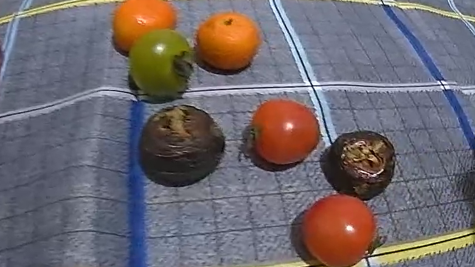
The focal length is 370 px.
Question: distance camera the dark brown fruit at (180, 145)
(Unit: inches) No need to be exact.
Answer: Estimated at 6 inches.

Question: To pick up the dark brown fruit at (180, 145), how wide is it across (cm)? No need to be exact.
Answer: Maybe 4 centimeters.

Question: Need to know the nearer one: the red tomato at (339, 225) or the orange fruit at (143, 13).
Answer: Closer: the red tomato

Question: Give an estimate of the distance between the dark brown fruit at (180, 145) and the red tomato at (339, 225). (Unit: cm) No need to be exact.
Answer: Just about 7 centimeters.

